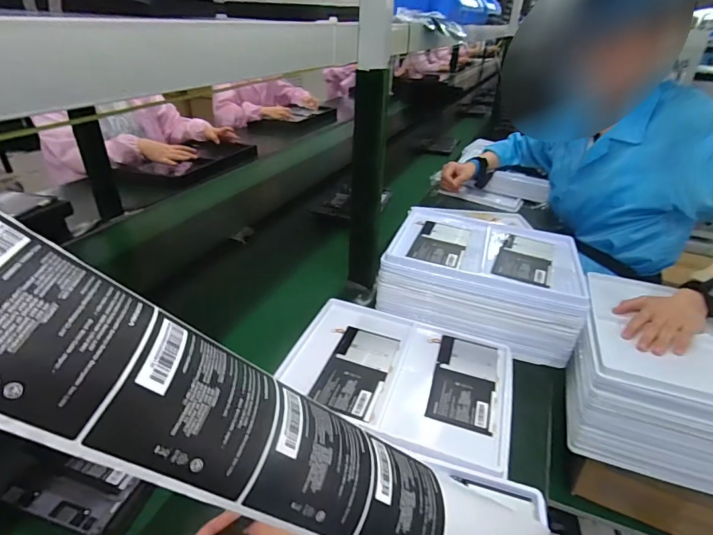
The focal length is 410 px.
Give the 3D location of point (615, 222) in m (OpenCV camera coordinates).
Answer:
(0.612, -0.107, 0.966)

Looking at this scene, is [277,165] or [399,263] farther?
[277,165]

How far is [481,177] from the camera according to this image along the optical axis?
1.251 meters

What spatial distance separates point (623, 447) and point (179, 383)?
25.68 inches

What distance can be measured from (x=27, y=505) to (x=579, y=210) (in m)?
1.163

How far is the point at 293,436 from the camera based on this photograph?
237mm

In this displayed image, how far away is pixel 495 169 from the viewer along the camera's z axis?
1.271 meters

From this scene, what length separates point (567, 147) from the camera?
107.9 cm

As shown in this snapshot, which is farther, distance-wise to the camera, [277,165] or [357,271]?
[277,165]

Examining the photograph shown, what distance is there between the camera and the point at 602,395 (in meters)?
0.575

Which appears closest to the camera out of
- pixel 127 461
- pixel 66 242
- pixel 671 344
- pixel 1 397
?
pixel 1 397

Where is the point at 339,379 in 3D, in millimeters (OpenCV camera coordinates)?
(-23, 160, 593)

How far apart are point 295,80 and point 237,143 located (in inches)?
28.62

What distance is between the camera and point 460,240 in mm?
763

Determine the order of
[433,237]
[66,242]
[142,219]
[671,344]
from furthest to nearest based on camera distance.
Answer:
[142,219] → [66,242] → [433,237] → [671,344]

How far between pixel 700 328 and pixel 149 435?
0.782 m

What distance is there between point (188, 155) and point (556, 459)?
4.253 ft

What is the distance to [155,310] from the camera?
0.730 ft

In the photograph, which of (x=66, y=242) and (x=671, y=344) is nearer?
(x=671, y=344)

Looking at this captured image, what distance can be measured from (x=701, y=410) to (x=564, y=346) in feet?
0.586

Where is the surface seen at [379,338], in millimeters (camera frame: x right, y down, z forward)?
(39, 116, 677)

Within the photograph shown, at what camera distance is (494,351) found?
66.9 centimetres

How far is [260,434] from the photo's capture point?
224 mm
